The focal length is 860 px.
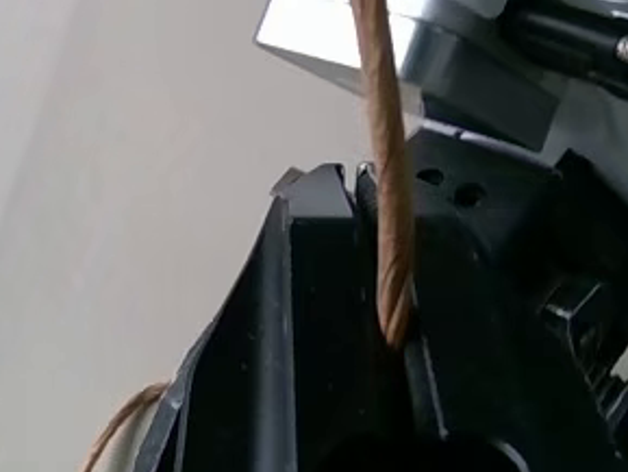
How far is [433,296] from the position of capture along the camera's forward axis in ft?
0.225

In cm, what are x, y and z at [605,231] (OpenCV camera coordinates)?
(5.1, -0.1, 15.2)

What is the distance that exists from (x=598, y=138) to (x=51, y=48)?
27.4 cm

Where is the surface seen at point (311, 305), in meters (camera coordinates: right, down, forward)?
(0.000, 0.005, 0.066)

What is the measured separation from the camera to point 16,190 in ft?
0.988

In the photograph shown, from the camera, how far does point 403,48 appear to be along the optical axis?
0.114 metres

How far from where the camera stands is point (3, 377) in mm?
249

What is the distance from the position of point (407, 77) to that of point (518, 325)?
0.055 m

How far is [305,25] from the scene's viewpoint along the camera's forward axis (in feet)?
0.429

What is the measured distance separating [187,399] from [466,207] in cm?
8.6

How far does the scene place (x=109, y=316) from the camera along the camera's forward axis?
0.858 ft

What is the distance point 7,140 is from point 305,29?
221 mm

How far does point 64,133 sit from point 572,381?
0.284 metres

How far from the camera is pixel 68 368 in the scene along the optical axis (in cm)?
25.0

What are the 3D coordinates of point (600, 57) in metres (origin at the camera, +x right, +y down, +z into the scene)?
(0.037, -0.023, 0.112)

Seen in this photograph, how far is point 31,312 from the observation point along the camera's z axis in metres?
0.264

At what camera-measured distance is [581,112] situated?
0.142 m
